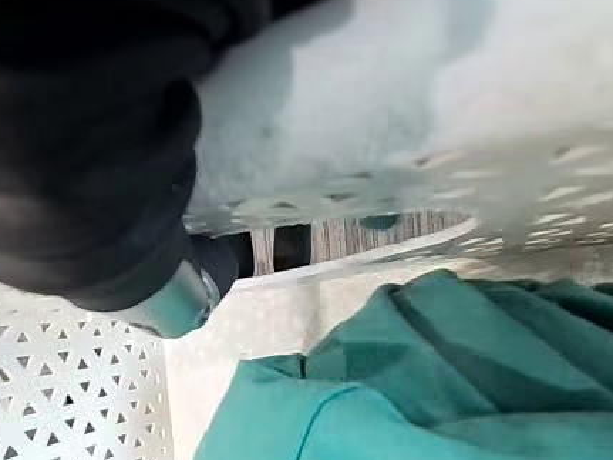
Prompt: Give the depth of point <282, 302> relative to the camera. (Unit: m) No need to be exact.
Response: ~0.27 meters

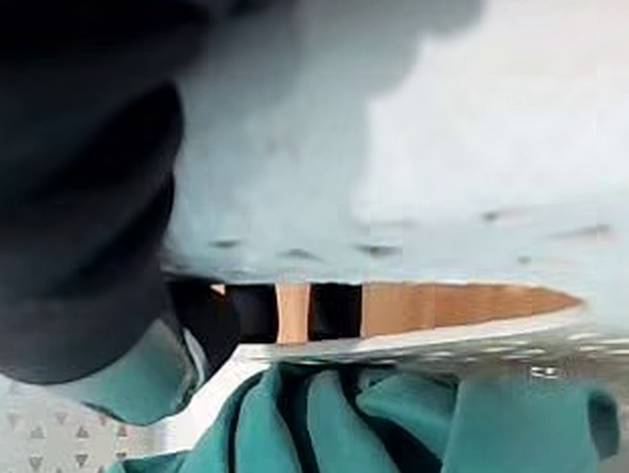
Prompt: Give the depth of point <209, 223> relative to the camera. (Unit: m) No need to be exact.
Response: ~0.08 meters

